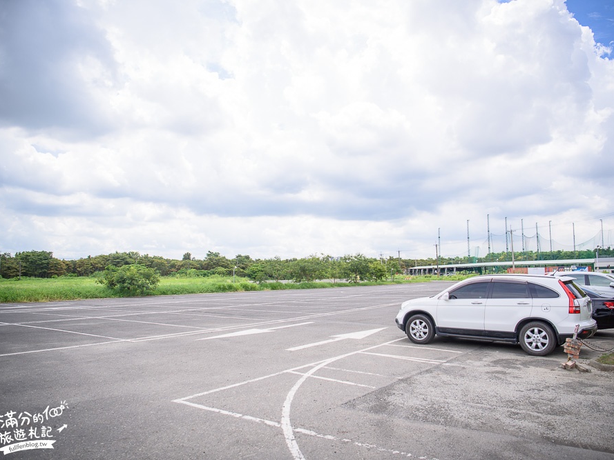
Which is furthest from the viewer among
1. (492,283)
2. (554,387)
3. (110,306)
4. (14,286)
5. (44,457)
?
(14,286)

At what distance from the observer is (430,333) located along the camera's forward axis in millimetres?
10133

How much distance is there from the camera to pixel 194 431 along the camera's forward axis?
474cm

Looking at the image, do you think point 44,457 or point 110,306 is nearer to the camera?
point 44,457

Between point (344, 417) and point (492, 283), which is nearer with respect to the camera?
point (344, 417)

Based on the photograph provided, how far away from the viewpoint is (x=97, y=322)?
16081mm

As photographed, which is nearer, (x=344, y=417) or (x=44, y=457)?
(x=44, y=457)

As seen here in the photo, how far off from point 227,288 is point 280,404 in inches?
1614

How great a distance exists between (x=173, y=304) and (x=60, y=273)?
66.3 meters

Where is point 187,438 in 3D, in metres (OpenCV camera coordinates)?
(-1.32, 2.30, 4.55)

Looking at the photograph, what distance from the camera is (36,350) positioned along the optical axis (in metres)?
10.2

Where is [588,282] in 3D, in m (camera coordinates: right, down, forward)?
(10.95, 2.05, 15.70)

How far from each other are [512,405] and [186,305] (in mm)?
21922

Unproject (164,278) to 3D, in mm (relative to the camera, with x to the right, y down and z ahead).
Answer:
(-20893, 7147, 60714)

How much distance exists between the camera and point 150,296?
3664 cm

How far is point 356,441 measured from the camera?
439 cm

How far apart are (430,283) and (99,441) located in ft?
233

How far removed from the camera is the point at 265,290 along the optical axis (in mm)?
49499

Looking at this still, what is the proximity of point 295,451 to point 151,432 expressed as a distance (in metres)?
1.77

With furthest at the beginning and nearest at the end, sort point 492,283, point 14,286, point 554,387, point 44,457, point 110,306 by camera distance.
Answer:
point 14,286 > point 110,306 > point 492,283 > point 554,387 > point 44,457

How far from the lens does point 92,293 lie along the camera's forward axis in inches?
1315

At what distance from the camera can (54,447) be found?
4409 mm

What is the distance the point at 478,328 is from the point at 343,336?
154 inches
